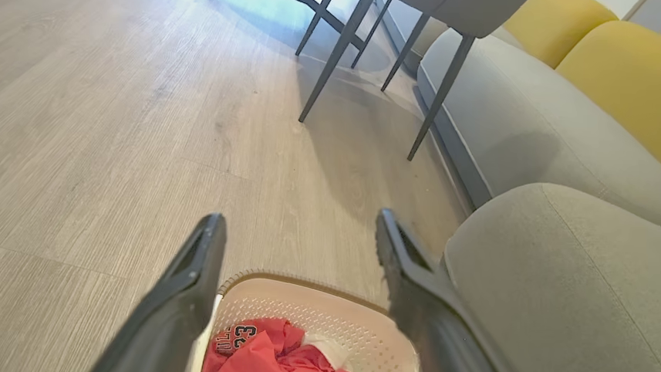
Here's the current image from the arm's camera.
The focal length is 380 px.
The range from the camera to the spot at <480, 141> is 121 cm.
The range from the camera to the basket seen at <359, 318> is 57 cm.
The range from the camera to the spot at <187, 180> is 77 cm.
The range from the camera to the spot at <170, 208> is 70 cm.
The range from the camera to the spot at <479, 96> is 129 cm.
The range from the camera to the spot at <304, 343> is 57 cm.
